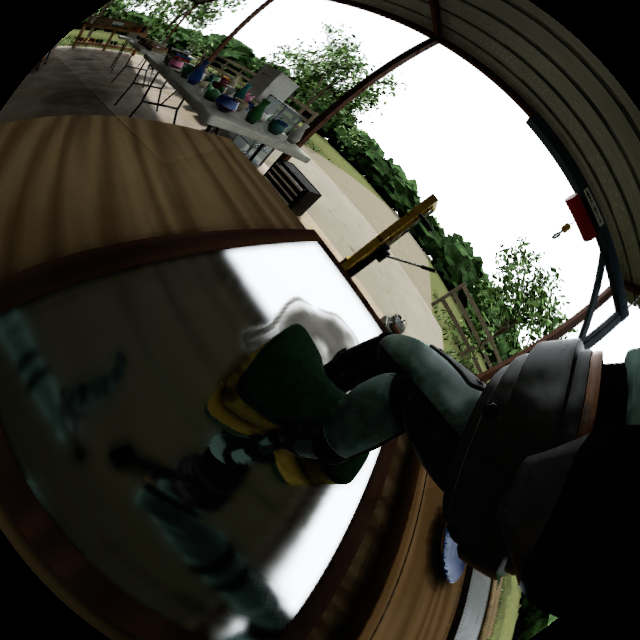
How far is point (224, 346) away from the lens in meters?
0.136

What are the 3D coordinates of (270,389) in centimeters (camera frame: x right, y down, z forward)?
(-2.4, 3.4, 10.8)

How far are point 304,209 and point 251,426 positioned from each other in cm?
264.0

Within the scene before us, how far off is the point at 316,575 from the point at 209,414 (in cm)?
12.8

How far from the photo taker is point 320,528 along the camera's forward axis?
107 millimetres

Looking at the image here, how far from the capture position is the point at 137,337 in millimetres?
96

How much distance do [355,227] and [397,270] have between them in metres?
1.470

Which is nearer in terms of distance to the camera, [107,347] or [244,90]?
[107,347]

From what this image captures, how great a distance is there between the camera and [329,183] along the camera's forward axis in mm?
5068

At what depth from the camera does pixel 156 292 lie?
116 mm

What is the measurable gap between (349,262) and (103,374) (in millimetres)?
1519

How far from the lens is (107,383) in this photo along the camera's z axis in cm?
7.3

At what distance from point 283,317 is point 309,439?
0.115m

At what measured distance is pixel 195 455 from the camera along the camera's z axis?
0.089 m

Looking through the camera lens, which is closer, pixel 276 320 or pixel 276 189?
pixel 276 320

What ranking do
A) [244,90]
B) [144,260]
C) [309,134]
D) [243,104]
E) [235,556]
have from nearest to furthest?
[235,556] → [144,260] → [243,104] → [244,90] → [309,134]

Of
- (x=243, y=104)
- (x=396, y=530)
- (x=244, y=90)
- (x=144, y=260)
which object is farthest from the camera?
(x=244, y=90)

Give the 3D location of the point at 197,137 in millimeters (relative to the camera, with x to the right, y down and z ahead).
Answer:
(-224, -334, 284)

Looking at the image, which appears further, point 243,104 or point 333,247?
point 333,247

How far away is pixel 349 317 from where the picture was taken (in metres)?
0.275

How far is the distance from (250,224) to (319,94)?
44.347ft

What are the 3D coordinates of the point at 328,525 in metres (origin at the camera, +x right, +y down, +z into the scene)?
(0.006, 0.138, 0.111)

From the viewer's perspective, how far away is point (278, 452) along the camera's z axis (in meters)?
0.123
